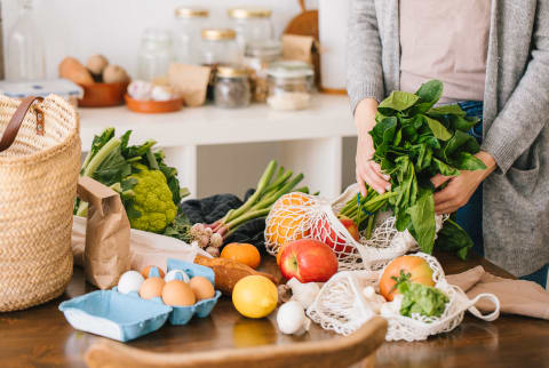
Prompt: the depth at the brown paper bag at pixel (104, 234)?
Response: Around 191.1 cm.

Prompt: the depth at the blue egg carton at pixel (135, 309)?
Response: Around 180.1 cm.

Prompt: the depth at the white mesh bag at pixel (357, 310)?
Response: Around 180.5 cm.

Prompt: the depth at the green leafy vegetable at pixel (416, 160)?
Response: Around 203.8 cm.

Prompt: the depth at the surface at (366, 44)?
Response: Around 259.6 cm.

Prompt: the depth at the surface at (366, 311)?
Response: Around 178.7 cm.

